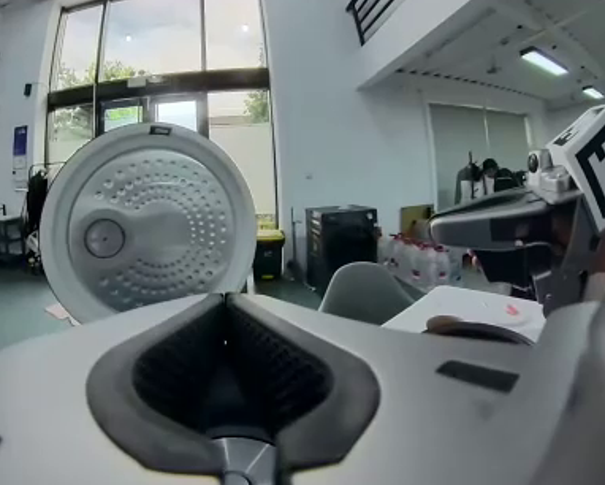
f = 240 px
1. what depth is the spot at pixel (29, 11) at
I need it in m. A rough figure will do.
Somewhere near 1.1 meters.
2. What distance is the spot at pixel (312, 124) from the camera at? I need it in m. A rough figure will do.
3.1 meters, roughly.
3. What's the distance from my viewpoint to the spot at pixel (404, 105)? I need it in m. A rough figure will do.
The spot at pixel (404, 105) sits about 3.5 meters away.
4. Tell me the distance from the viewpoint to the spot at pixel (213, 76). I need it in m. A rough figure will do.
Estimated at 2.8 meters.
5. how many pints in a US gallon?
8 pints
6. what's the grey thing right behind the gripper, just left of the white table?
It looks like the back of a grey chair.
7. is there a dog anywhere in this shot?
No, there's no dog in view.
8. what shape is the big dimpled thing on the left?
It's round, like a disc.
